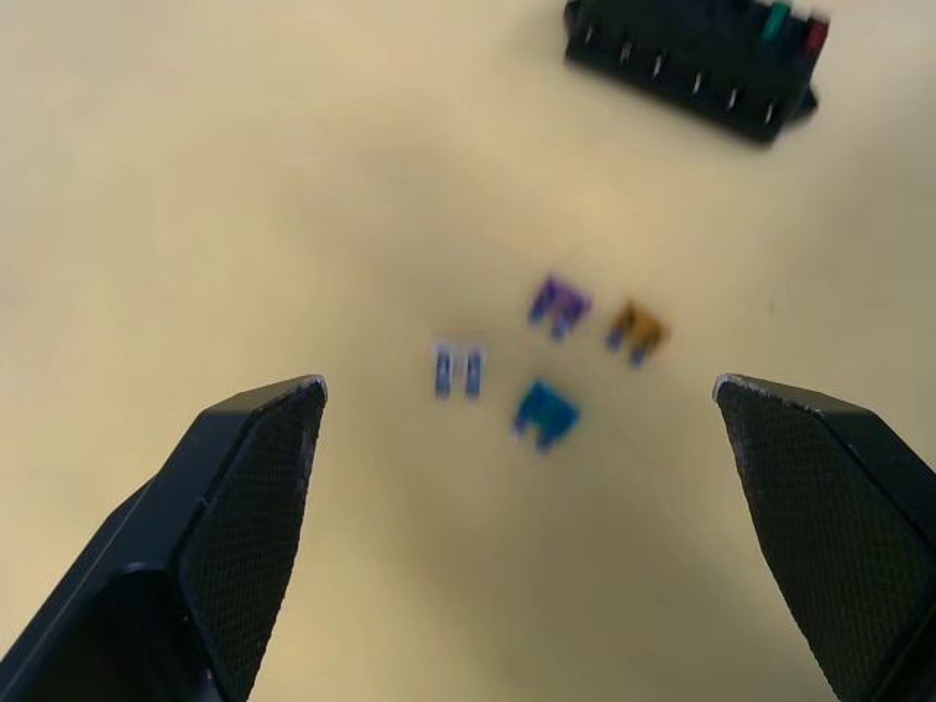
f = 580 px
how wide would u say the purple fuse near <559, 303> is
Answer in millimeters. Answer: 18 millimeters
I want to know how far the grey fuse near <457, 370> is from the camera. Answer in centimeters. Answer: 19.7 centimeters
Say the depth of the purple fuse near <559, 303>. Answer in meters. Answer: 0.204 meters
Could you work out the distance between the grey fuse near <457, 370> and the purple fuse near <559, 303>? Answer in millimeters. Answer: 44 millimeters
